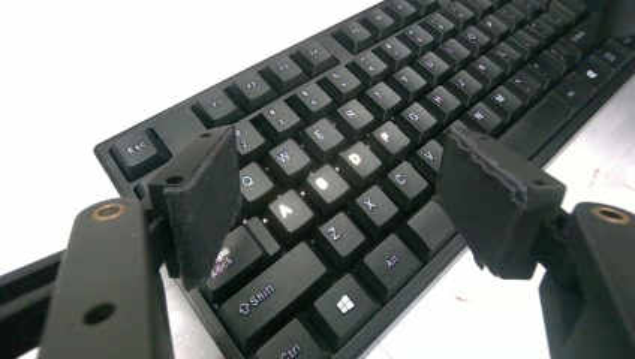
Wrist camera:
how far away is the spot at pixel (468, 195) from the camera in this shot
3.5 in
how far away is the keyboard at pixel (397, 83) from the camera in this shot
6.3 in
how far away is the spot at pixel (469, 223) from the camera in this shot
3.5 in
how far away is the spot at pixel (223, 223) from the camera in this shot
3.6 in
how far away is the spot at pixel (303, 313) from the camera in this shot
4.5 in
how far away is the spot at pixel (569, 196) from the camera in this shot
6.4 in
